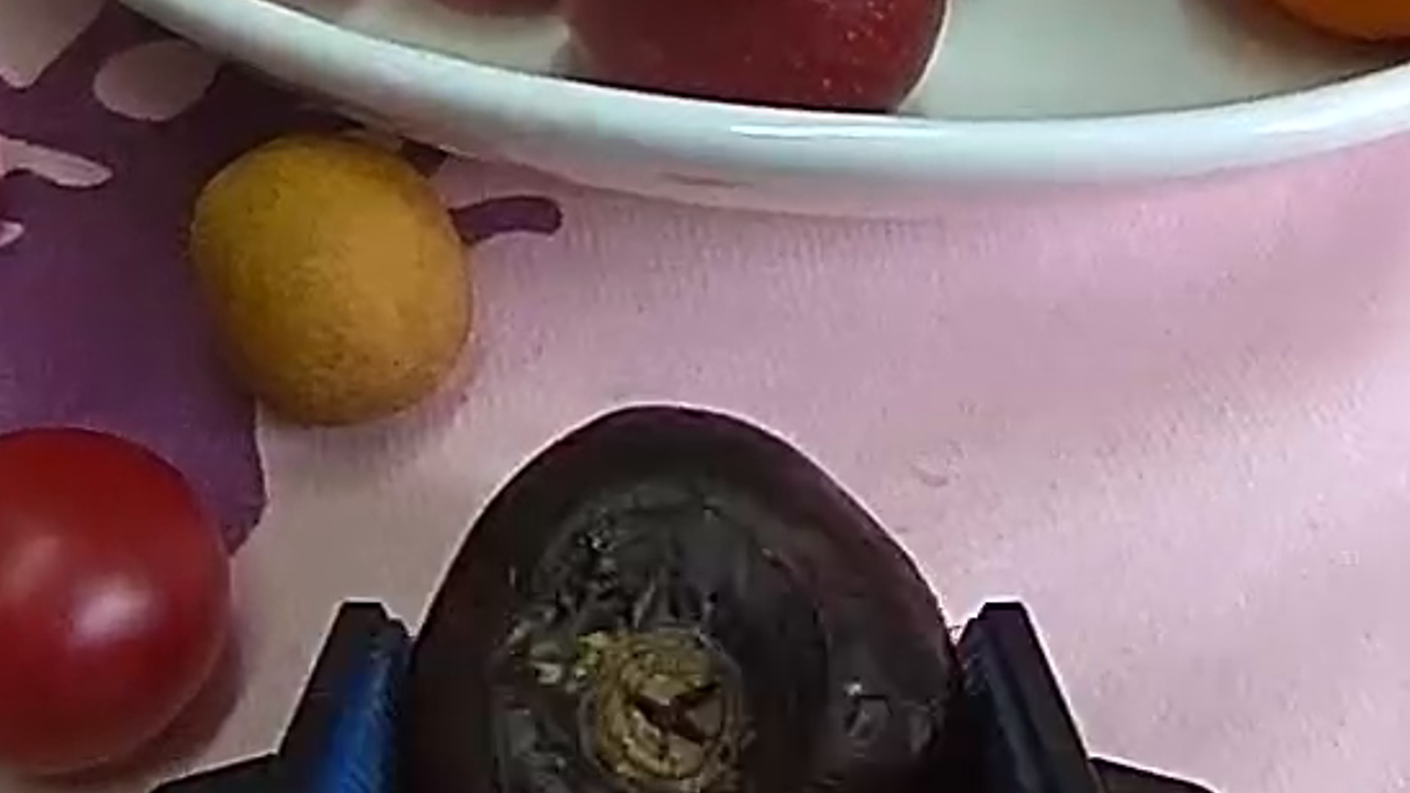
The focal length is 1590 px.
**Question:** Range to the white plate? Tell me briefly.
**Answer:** 7.1 inches, roughly.

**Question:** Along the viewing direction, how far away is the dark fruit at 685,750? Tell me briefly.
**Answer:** Somewhere near 4.2 inches.

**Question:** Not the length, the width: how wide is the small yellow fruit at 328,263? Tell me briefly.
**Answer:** Close to 1.0 inches.

